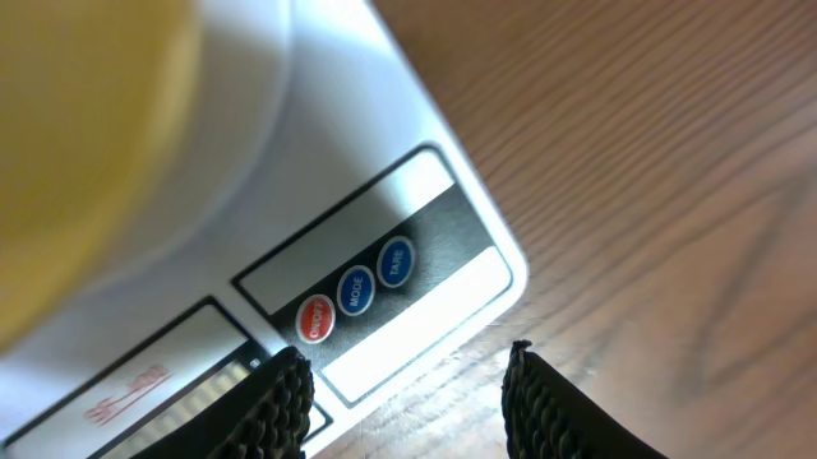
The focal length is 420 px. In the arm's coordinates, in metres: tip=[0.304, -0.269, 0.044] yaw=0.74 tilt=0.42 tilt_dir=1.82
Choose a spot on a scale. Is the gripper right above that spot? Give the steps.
Scale: at (352, 262)
Where the gripper would land: (387, 331)
Offset right in the picture ≈ -0.011 m
Offset up in the picture ≈ 0.022 m
Picture right, in the arm's axes = (cos(yaw), sin(yaw)) = (cos(0.74), sin(0.74)) = (0.738, 0.674)
Picture up, in the arm's axes = (-sin(yaw), cos(yaw)) = (-0.674, 0.738)
Move = offset right × picture right + offset up × picture up = -0.011 × (0.738, 0.674) + 0.022 × (-0.674, 0.738) = (-0.023, 0.009) m
Goal = tip + move = (0.304, -0.269) + (-0.023, 0.009) = (0.281, -0.260) m
Length of the move = √((-0.023)² + 0.009²) = 0.025 m
Lined up (within 0.02 m)? 0.025 ≥ 0.02, so no
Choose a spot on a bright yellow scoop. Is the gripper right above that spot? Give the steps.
Bright yellow scoop: at (100, 55)
Where the gripper would land: (387, 331)
Offset right in the picture ≈ -0.065 m
Offset up in the picture ≈ 0.071 m
Picture right, in the arm's axes = (cos(yaw), sin(yaw)) = (cos(0.74), sin(0.74)) = (0.738, 0.674)
Picture up, in the arm's axes = (-sin(yaw), cos(yaw)) = (-0.674, 0.738)
Move = offset right × picture right + offset up × picture up = -0.065 × (0.738, 0.674) + 0.071 × (-0.674, 0.738) = (-0.096, 0.009) m
Goal = tip + move = (0.304, -0.269) + (-0.096, 0.009) = (0.208, -0.260) m
Length of the move = √((-0.096)² + 0.009²) = 0.096 m
Lined up (within 0.02 m)? 0.096 ≥ 0.02, so no
